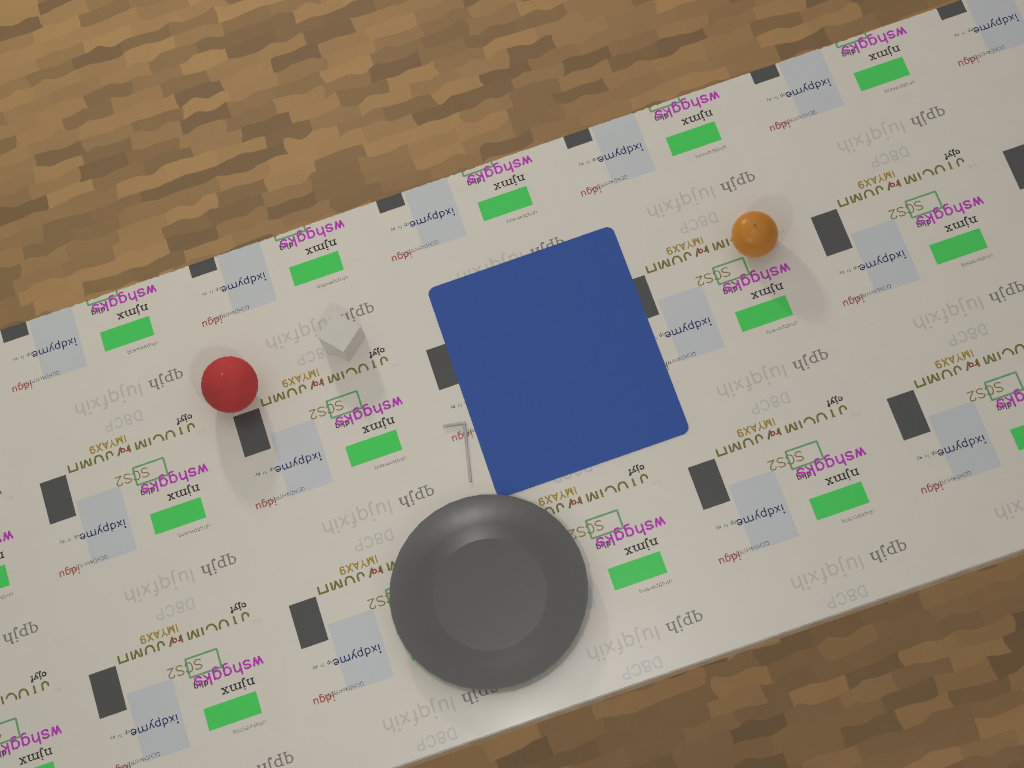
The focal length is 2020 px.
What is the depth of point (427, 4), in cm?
400.9
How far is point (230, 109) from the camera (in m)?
3.978
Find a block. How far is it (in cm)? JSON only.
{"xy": [342, 337], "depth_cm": 280.0}
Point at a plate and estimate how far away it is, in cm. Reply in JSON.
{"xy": [488, 592], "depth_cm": 270.3}
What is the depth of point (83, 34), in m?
4.066
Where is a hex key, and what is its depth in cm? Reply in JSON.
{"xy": [466, 445], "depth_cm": 277.3}
